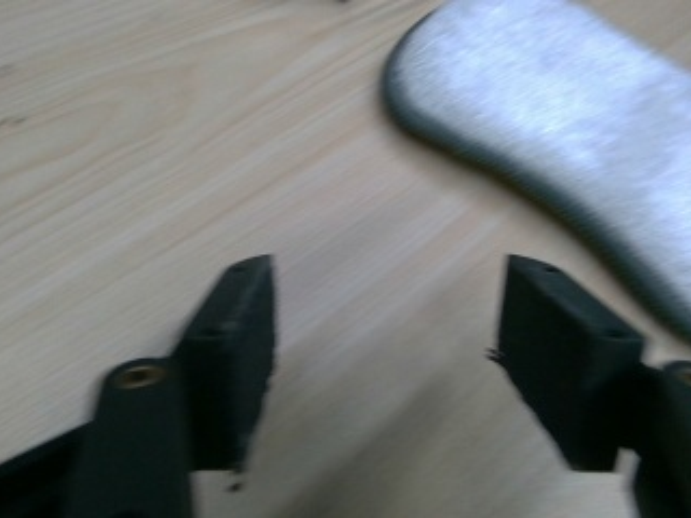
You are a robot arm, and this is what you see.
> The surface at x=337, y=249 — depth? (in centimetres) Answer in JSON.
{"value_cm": 14.0}
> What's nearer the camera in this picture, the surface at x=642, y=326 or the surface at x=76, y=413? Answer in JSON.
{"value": "surface at x=76, y=413"}
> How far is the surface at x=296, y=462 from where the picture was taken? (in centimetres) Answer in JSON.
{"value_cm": 11.2}
